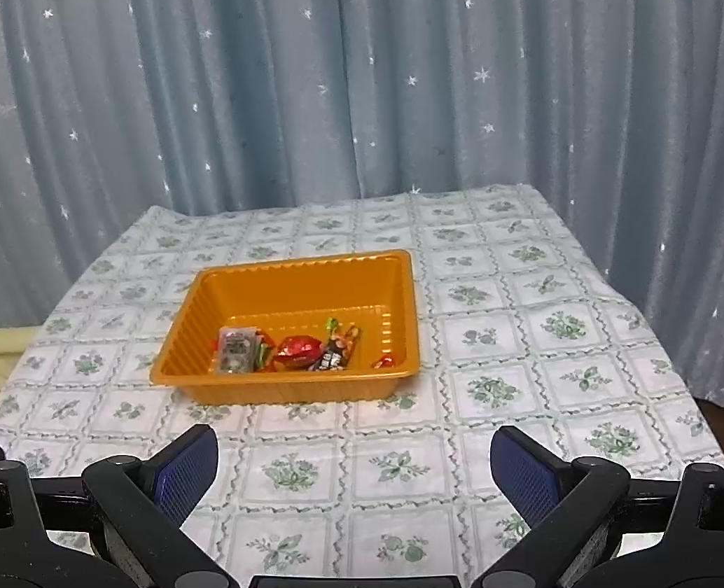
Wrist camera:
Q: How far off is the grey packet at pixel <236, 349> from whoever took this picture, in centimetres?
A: approx. 56.3 cm
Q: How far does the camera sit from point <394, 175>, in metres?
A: approx. 1.017 m
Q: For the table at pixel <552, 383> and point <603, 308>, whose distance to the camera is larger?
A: point <603, 308>
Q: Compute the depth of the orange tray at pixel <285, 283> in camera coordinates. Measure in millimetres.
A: approx. 658 mm
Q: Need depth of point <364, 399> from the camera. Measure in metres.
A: approx. 0.531 m
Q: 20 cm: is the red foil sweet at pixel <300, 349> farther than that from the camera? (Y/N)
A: Y
